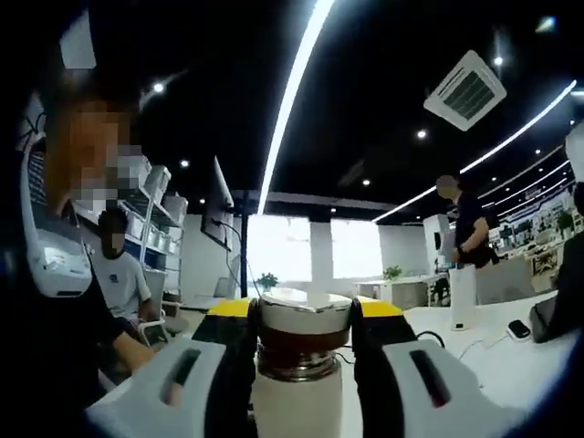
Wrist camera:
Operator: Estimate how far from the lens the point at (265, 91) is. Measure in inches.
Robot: 76.9 inches
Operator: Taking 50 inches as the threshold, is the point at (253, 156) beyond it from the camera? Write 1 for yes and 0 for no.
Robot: 1
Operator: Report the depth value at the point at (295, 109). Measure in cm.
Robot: 228.5 centimeters
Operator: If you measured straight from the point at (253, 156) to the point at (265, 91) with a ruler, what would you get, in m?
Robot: 1.335 meters
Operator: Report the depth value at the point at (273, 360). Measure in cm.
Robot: 8.7 centimeters
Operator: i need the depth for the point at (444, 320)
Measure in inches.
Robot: 20.9 inches
